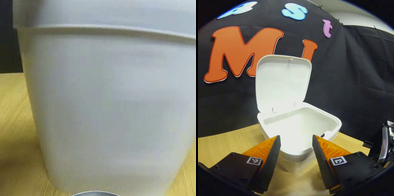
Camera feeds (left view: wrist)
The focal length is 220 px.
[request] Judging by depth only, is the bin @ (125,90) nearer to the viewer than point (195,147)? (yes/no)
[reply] Yes
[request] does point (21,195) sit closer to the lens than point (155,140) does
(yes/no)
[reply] No
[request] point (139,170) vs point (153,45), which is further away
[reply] Point (139,170)
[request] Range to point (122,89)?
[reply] 18.4 centimeters
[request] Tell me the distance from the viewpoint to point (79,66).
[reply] 17.9 centimeters
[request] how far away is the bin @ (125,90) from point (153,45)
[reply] 5.0 centimeters
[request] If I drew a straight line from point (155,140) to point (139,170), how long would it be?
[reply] 5.4 centimeters
